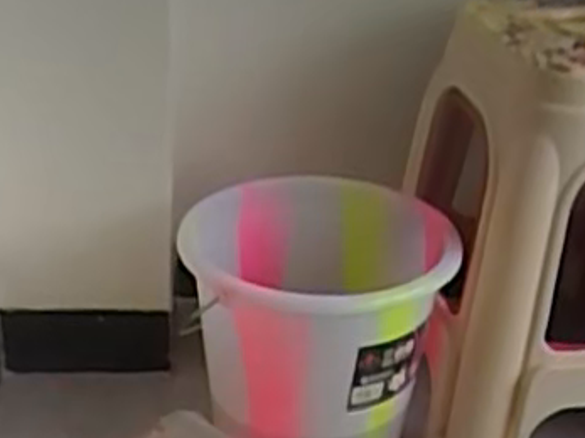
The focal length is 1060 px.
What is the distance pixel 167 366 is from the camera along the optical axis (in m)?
1.314

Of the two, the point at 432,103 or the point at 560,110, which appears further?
the point at 432,103

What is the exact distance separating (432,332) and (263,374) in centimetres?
22.2

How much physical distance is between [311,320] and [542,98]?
0.314 meters

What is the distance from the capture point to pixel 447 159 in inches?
53.52

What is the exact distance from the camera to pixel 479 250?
3.681 feet

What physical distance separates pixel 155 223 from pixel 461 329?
1.241 ft

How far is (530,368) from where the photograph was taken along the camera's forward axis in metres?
1.102

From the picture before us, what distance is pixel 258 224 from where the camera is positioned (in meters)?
1.170

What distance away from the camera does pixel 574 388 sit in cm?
111.6

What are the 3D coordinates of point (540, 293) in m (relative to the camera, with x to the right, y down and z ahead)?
(0.257, 0.078, 1.087)

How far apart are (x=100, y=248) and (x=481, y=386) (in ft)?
1.555

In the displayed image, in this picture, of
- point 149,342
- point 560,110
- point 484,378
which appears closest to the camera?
point 560,110

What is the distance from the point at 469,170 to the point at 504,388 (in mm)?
347

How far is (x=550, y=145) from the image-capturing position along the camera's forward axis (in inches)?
40.95

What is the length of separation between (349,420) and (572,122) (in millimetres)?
381

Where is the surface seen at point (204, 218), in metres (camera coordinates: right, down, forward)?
(-0.094, -0.001, 1.136)

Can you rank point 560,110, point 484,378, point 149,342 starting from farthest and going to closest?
point 149,342
point 484,378
point 560,110

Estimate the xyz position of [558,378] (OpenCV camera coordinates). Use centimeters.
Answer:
(28.2, 16.9, 111.0)

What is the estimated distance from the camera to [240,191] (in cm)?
115.4

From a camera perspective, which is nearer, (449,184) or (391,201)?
(391,201)

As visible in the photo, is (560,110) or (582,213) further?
(582,213)

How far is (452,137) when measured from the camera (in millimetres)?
1329
